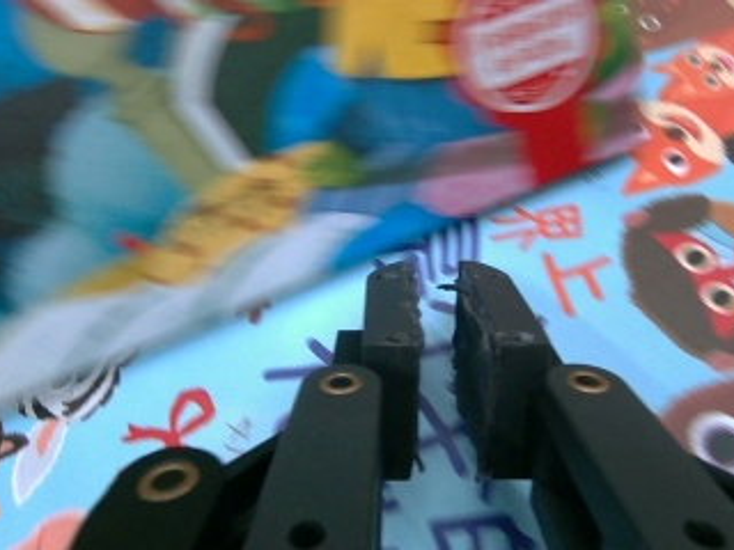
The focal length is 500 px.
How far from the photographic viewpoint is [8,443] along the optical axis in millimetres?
123

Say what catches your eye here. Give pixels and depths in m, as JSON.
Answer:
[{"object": "light blue book", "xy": [643, 230], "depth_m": 0.116}]

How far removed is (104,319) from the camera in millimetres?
124

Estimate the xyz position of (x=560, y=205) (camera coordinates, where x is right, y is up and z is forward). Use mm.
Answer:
(49, 18, 124)

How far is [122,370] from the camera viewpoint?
0.126m

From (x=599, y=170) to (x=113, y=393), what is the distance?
5.29 inches

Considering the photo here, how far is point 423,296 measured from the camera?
0.387 feet

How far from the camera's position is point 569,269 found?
115 mm

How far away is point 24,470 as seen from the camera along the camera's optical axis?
11.8 centimetres

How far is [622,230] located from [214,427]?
106 mm

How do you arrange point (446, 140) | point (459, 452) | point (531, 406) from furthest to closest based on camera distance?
point (446, 140), point (459, 452), point (531, 406)

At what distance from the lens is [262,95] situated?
0.115 metres

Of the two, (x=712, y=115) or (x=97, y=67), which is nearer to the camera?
(x=97, y=67)

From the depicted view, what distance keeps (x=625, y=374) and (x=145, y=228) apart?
11.2 cm

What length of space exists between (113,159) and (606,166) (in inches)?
4.73

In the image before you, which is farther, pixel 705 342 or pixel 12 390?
pixel 12 390

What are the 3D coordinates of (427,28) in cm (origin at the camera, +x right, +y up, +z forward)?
(1.4, 5.7, 11.3)

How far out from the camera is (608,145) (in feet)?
0.414
